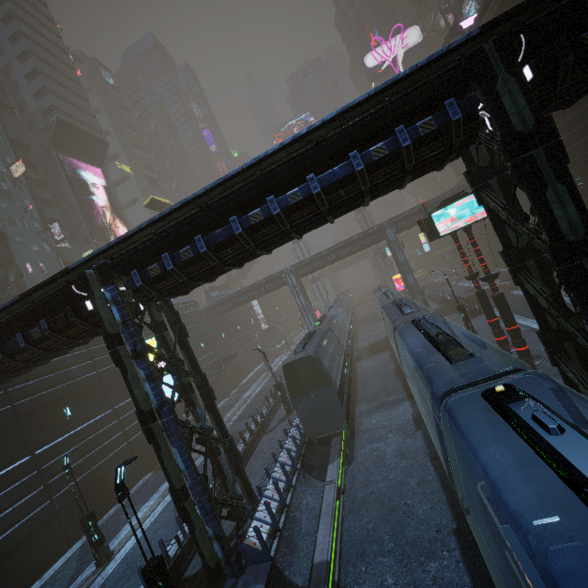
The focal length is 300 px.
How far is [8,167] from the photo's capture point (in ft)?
121

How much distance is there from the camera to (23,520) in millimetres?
16108

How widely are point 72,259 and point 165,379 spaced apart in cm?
3949

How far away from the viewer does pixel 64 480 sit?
18.5 metres

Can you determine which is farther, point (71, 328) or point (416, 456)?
point (416, 456)

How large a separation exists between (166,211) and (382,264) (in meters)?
55.0

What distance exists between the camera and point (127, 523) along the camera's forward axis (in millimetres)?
17514

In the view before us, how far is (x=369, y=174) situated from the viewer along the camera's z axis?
343 inches

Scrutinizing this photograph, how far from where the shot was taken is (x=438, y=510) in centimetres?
1101

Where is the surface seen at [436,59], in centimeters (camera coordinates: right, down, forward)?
(353, -582, 745)

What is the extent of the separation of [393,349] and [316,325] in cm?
1056

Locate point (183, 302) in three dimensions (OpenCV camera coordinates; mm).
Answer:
(-14367, 1093, 38793)

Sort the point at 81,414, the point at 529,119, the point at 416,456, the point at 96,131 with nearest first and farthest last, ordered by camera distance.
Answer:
the point at 529,119 → the point at 416,456 → the point at 81,414 → the point at 96,131

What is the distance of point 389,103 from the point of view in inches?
316

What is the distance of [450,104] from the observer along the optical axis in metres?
7.80

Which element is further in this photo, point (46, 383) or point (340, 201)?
point (46, 383)

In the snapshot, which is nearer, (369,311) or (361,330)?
(361,330)

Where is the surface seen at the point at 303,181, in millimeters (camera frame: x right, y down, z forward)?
(282, -3440, 9158)

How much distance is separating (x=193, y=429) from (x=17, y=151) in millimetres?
52059

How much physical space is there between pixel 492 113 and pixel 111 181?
281 ft

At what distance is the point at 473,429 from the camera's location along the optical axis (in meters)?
6.59

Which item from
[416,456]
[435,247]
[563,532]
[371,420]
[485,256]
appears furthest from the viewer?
[435,247]

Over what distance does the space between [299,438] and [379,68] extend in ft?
263
